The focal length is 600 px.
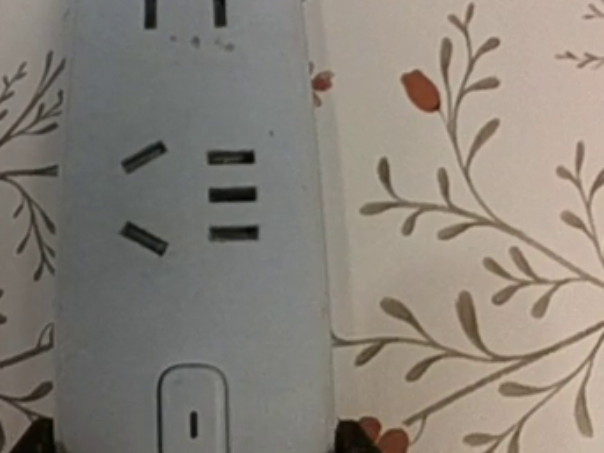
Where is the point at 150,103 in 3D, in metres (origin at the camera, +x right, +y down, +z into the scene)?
(-0.026, -0.021, 0.099)

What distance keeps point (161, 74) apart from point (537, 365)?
9.5 centimetres

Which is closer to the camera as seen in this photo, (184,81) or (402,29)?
(184,81)

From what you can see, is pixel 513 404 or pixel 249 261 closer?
pixel 249 261

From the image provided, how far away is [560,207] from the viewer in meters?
0.13

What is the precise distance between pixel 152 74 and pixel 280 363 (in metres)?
0.05

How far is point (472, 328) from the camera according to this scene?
0.396 feet

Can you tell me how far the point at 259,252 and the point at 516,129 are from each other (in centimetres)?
7.1

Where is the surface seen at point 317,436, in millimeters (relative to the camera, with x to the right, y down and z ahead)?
(3, 32, 88)

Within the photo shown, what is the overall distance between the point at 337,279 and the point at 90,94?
6.0cm

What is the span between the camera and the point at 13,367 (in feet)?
0.38

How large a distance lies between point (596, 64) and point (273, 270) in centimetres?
9.9

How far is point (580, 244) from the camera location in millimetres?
125

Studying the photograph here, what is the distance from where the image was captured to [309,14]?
0.441 feet

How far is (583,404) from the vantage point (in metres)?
0.12

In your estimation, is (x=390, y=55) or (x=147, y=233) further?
(x=390, y=55)

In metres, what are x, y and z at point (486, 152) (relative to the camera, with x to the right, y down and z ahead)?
(0.041, -0.015, 0.129)

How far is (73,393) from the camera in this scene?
0.275 ft

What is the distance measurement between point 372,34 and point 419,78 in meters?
0.01

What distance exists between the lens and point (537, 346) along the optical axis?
120mm

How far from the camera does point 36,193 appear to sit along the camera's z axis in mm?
124
